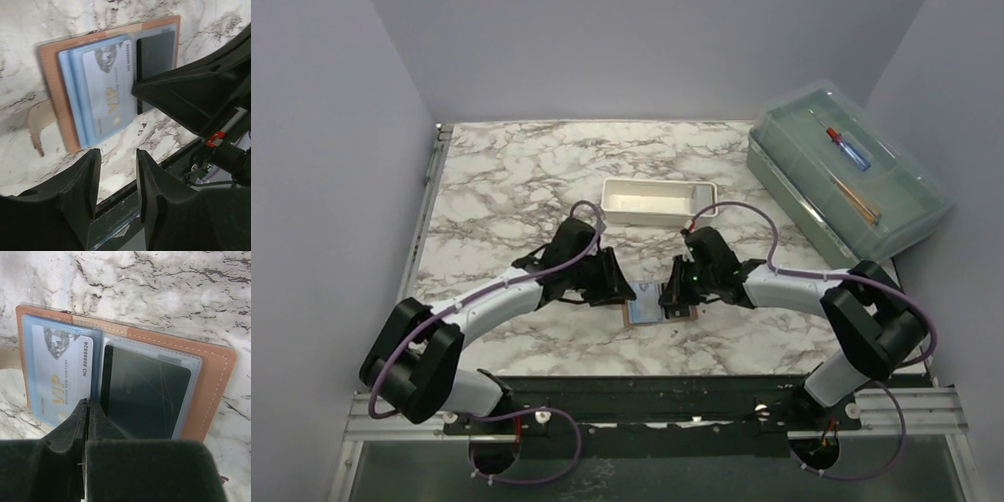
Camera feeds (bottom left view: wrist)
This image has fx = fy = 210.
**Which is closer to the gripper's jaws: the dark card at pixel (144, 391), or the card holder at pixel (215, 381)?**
dark card

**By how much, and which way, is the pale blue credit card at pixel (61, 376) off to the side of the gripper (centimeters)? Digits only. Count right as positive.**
-2.3

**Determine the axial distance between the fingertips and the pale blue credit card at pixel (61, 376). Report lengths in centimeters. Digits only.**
2.0

